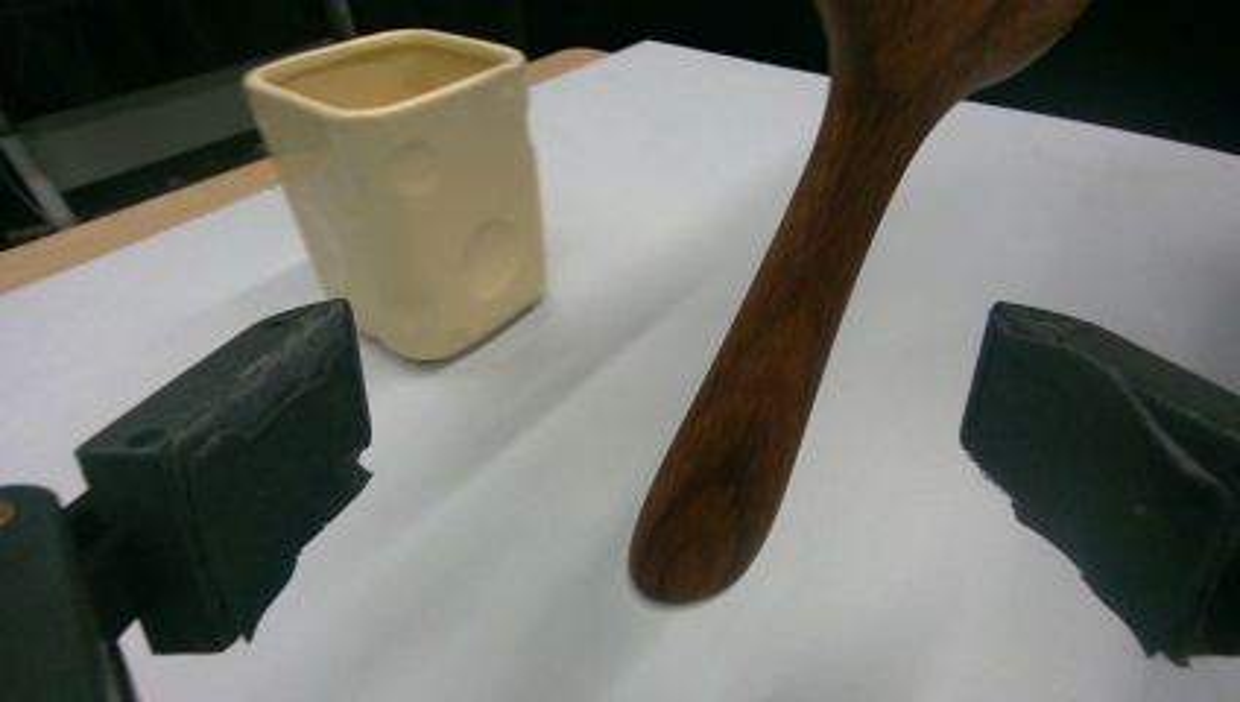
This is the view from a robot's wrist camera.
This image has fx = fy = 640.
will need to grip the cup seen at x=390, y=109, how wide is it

9.9 cm

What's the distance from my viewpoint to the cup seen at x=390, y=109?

19.9 cm

